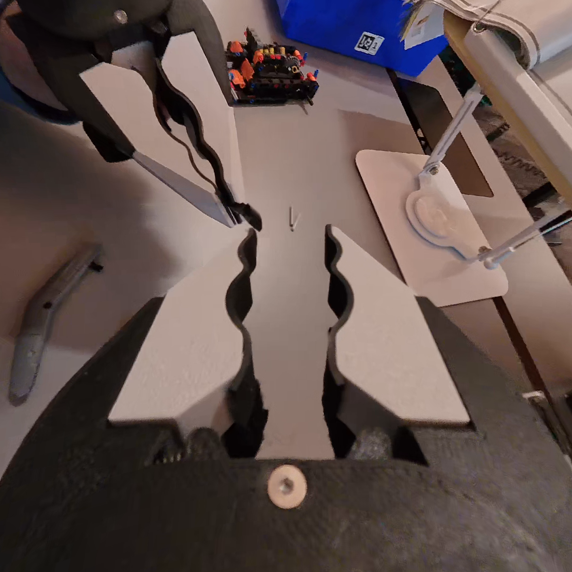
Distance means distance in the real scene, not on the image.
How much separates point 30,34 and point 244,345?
0.178 meters

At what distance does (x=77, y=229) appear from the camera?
0.856 feet

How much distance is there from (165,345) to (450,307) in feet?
1.185

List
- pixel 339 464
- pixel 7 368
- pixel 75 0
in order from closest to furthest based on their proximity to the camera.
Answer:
1. pixel 339 464
2. pixel 75 0
3. pixel 7 368

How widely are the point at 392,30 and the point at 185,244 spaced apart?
486mm

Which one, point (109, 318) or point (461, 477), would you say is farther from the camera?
point (109, 318)

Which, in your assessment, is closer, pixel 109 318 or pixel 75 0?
pixel 75 0

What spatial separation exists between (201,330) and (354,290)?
0.145ft

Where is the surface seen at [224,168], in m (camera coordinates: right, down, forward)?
(-0.035, -0.067, 0.180)

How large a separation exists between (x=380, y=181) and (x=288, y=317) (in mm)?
234

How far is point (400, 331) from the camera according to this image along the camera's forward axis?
0.083m

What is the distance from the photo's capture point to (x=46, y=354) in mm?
224

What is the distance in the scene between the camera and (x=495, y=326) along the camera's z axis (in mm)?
381

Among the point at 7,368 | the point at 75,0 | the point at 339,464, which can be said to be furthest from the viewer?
the point at 7,368

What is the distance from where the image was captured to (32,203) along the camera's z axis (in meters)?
0.256

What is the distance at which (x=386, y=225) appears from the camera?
382mm

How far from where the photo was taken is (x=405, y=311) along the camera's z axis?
8.9 cm

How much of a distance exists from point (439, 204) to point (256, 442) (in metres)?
0.358

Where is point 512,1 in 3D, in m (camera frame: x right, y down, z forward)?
(0.191, -0.241, 0.254)

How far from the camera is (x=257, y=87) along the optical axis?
37.6 cm

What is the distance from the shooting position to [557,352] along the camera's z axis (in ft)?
1.312

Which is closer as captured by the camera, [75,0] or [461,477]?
[461,477]

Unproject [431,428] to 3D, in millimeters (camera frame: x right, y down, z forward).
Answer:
(28, 27, 64)
